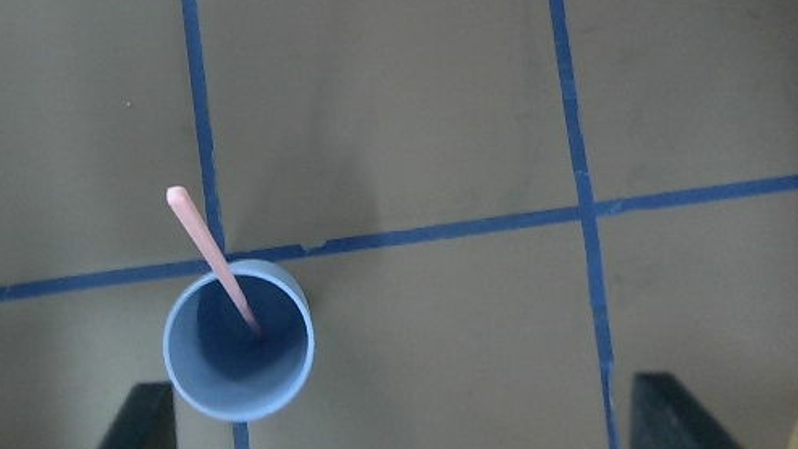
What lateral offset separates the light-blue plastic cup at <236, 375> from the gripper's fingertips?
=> 7.5 centimetres to the left.
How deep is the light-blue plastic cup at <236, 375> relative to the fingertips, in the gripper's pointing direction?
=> 26.8 centimetres.
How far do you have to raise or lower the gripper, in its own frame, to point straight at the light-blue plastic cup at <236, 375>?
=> 12.2 centimetres down.
